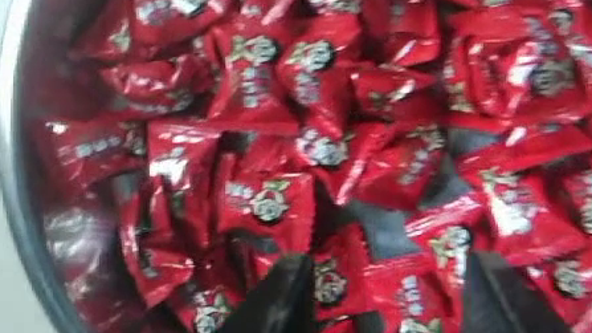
Q: Do we move right or left to line up with the bowl near (x=66, y=238)?
(A) right
(B) left
A: (B)
Q: How far away does the bowl near (x=66, y=238) sit from the point where this was shot?
(A) 6.0 in
(B) 8.7 in
A: (B)
